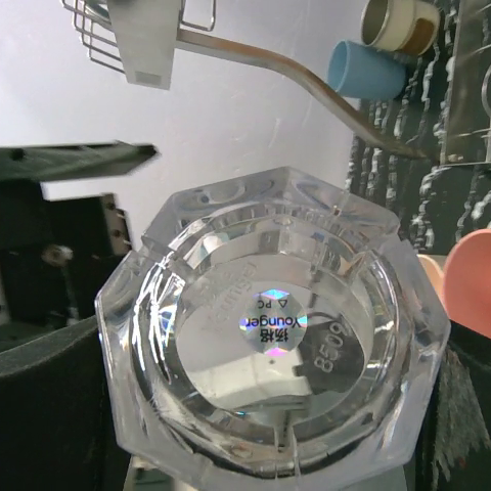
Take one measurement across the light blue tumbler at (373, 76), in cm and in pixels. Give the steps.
Real size ~ 11.7 cm
Endpoints: (330, 64), (404, 85)
Size in the image = sqrt((404 - 330)**2 + (85 - 64)**2) = 77 px
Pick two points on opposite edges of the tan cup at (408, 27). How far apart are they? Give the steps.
Real size ~ 10.5 cm
Endpoints: (361, 27), (438, 27)
Size in the image = 438 - 361 = 77 px
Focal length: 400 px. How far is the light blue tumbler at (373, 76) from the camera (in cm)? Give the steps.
Depth = focal length * real size / size in the image = 400 * 11.7 / 77 = 60.8 cm
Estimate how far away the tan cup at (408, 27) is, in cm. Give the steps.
Depth = focal length * real size / size in the image = 400 * 10.5 / 77 = 54.5 cm
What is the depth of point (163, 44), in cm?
20.9
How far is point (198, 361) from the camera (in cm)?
8.1
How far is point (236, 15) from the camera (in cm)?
68.2
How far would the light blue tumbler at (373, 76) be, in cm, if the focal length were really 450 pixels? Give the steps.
Depth = focal length * real size / size in the image = 450 * 11.7 / 77 = 68.4 cm
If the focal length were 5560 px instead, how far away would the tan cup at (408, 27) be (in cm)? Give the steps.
Depth = focal length * real size / size in the image = 5560 * 10.5 / 77 = 758.2 cm
